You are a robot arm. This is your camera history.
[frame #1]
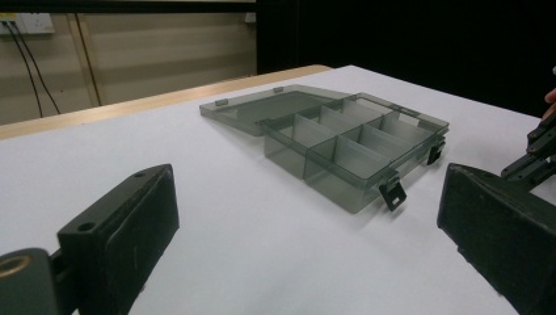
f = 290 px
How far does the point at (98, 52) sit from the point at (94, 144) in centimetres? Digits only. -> 124.7
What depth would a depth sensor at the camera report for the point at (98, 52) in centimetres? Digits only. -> 129.3
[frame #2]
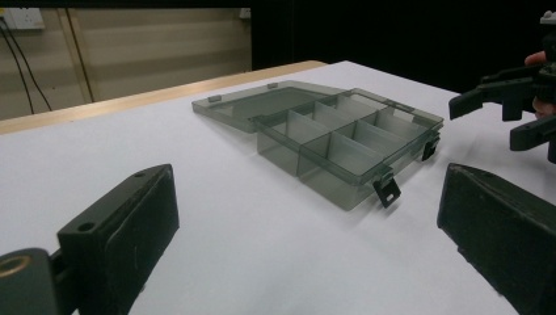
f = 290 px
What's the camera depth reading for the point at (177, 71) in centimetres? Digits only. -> 165.2
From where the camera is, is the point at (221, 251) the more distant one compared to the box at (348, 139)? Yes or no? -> no
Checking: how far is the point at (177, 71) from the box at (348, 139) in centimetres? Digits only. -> 159.4
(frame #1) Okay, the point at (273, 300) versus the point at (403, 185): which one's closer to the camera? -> point at (273, 300)
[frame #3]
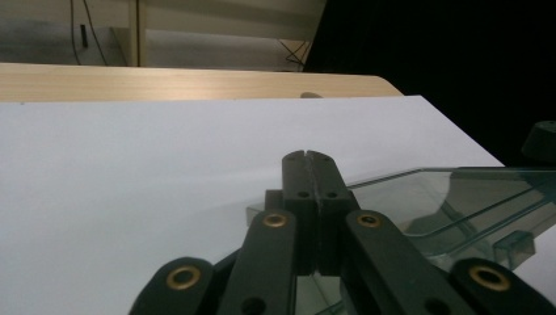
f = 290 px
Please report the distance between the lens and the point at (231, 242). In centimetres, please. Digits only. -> 21.8
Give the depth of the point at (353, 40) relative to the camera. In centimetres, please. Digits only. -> 132.9
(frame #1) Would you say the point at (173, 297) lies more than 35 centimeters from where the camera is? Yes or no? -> no
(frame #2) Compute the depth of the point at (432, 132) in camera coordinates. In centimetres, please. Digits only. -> 31.7
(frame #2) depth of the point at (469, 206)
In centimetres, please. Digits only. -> 7.6
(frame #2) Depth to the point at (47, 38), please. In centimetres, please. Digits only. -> 114.2
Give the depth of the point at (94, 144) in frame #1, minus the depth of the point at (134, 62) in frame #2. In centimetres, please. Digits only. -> -113.0
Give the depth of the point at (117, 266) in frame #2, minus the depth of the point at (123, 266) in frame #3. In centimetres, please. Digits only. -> -12.3
